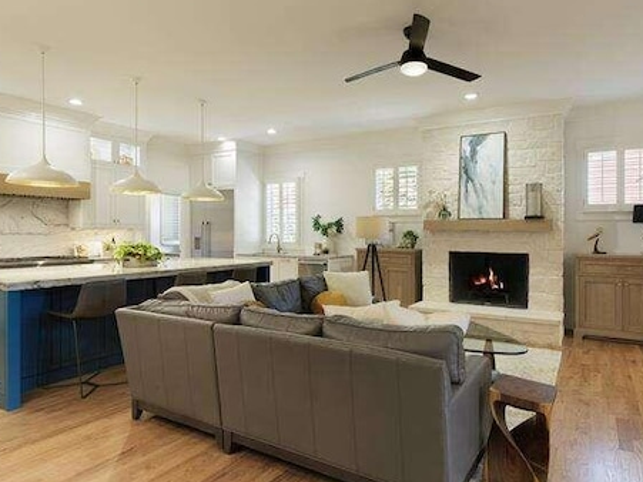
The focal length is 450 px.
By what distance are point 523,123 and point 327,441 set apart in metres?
4.81

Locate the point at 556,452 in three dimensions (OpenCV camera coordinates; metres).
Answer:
(1.40, 1.26, 2.47)

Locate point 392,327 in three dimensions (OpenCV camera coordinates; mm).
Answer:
(353, 423, 2131)

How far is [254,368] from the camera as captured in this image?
243cm

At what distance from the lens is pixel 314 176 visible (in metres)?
7.80

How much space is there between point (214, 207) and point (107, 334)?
4135 mm

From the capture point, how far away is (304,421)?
225 centimetres

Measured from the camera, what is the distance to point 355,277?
4.50 meters

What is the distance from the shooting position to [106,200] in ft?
22.8

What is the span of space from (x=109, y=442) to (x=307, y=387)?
1458 millimetres

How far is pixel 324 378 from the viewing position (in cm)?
214

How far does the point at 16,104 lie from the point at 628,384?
7.28 m

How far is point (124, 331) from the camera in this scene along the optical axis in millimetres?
3168

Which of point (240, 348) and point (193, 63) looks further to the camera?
point (193, 63)

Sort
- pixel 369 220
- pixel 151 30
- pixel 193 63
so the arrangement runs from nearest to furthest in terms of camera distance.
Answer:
1. pixel 151 30
2. pixel 193 63
3. pixel 369 220

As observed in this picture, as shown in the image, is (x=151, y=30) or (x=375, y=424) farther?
(x=151, y=30)

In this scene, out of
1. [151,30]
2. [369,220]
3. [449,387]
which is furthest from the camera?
[369,220]

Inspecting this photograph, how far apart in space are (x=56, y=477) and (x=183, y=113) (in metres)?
4.85

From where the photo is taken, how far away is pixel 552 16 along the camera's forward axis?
3.20 m

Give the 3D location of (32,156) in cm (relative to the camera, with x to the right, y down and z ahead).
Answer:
(-363, -106, 612)

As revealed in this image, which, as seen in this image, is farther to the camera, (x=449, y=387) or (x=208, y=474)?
(x=208, y=474)

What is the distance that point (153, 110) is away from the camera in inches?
242

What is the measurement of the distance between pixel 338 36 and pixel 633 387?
12.5 ft
